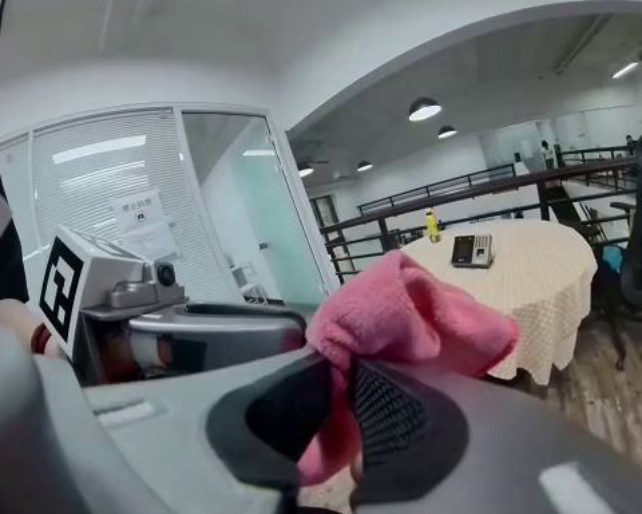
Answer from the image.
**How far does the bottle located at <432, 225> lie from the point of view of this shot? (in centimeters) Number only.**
109.8

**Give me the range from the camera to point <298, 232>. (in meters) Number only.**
2.219

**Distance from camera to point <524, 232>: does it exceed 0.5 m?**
yes

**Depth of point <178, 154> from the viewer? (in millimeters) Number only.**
1301

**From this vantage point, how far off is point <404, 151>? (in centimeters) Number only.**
606.3

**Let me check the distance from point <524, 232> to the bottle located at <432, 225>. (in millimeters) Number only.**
524

